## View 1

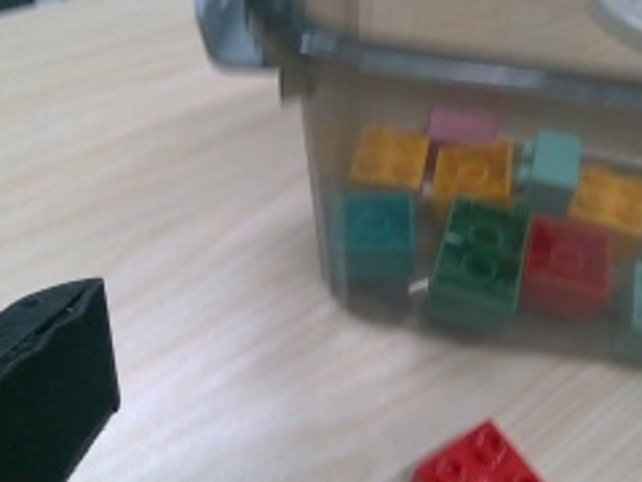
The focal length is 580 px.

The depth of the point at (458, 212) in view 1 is 6.6 inches.
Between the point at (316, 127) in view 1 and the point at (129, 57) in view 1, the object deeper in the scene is the point at (129, 57) in view 1.
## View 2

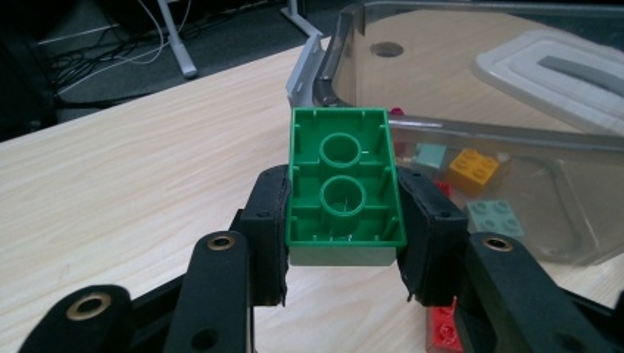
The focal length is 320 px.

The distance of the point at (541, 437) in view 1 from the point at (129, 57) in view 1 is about 12.0 inches.
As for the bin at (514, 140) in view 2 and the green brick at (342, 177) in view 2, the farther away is the bin.
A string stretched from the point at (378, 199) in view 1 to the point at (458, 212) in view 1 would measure 0.9 inches.
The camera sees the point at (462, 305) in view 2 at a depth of 2.8 inches.
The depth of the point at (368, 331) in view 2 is 8.3 inches.
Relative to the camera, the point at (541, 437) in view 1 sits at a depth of 7.9 inches.
